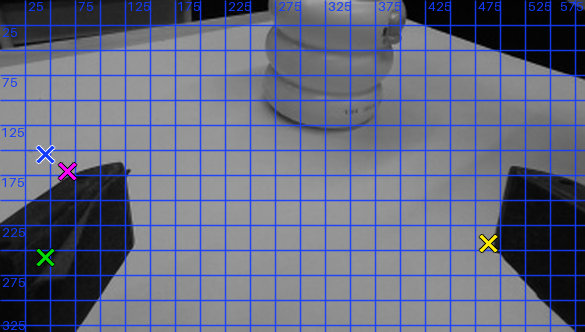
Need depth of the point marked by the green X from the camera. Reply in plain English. 6.0 cm from the camera.
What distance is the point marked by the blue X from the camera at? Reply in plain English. It's roughly 23.5 cm from the lens.
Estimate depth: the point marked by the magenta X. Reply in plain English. I'd say 22.6 cm.
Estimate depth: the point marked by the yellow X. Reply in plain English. Somewhere near 22.7 cm.
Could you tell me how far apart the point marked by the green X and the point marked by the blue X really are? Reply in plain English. Approximately 21.4 cm.
